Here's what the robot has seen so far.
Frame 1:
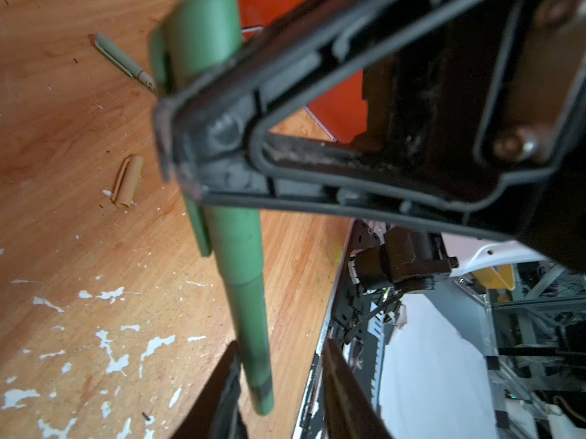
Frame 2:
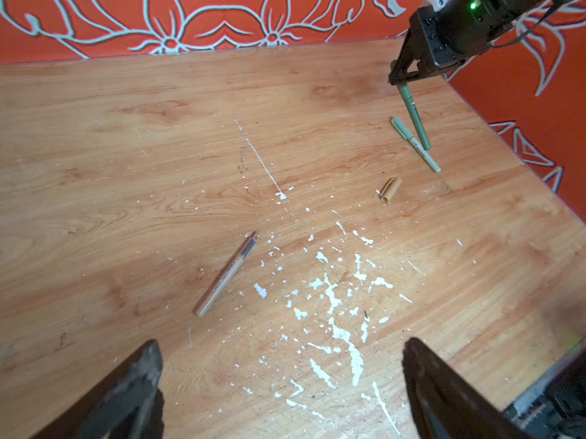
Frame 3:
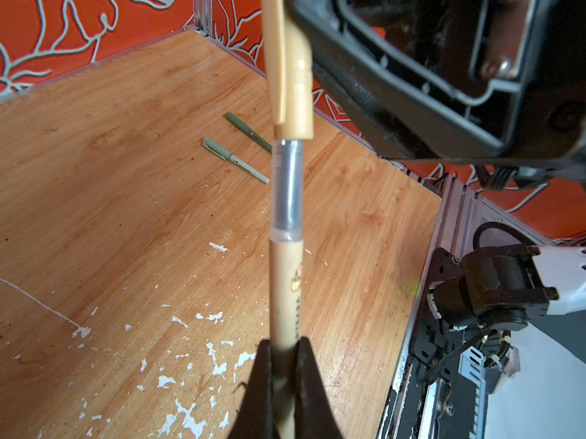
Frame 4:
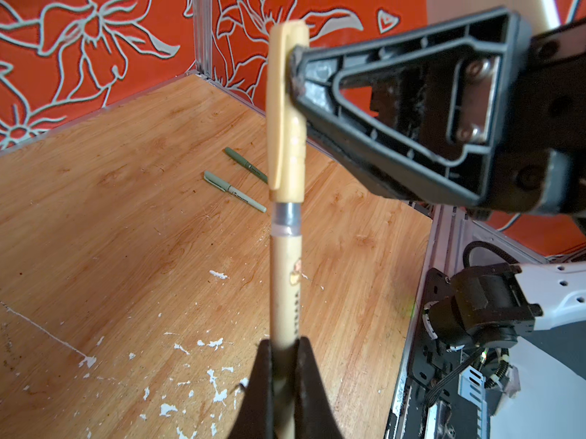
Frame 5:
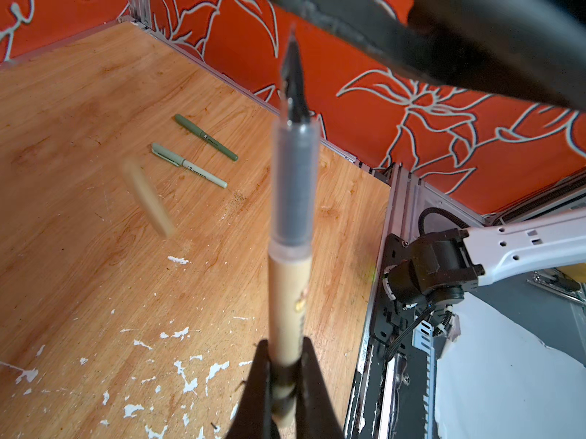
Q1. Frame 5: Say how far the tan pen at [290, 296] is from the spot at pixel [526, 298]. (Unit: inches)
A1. ~29 in.

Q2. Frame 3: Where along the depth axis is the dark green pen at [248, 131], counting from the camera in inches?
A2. ~19 in.

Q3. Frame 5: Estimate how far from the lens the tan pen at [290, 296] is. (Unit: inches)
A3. ~3 in.

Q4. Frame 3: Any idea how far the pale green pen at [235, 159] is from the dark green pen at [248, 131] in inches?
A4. ~3 in.

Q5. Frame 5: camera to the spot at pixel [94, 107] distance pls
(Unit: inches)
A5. ~16 in.

